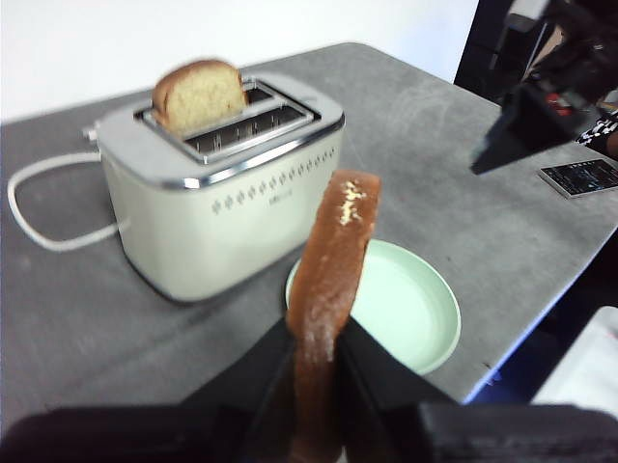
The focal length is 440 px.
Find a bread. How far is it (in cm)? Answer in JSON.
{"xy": [333, 261], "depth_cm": 11.1}
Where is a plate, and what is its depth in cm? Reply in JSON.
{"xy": [406, 304], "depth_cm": 52.3}
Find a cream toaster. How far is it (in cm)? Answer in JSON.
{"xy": [223, 193], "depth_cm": 39.6}
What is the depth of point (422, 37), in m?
1.441
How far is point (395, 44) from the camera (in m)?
1.361
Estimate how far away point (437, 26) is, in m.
1.462
